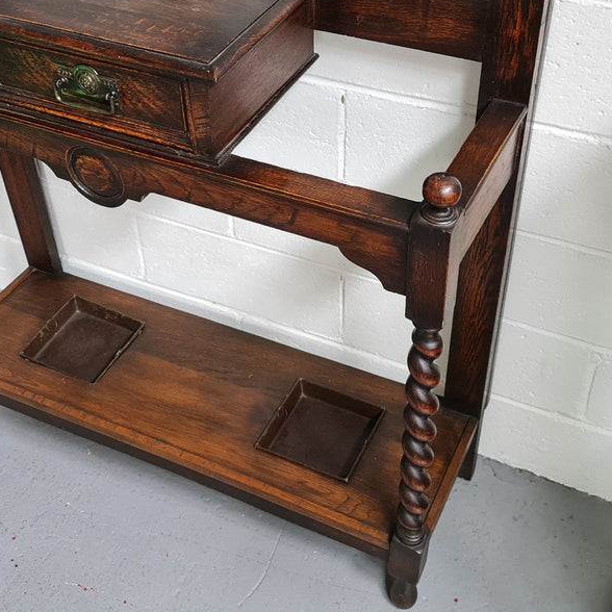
How long is the wooden foot located at (405, 569), as best you can tell?
[1] 0.20 m [2] 0.04 m [3] 0.07 m [4] 0.12 m

4

To grasp the wooden foot located at (405, 569), what opening width is needed?
[1] 0.05 m [2] 0.10 m [3] 0.18 m

1

how wide the square metal tray located at (321, 429) is?
[1] 0.71 m [2] 0.18 m [3] 0.35 m [4] 0.09 m

2

Next: the wooden foot located at (405, 569) or the drawer box located at (138, 40), which is closer to the camera?
[1] the wooden foot [2] the drawer box

2

I want the one farther from the camera, the vertical wooden post located at (421, 380) or the square metal tray located at (321, 429).
[1] the vertical wooden post [2] the square metal tray

2

What's the distance from my viewpoint to the wooden stretcher rail located at (150, 172)?
[1] 1.96 m [2] 0.87 m [3] 1.30 m

1

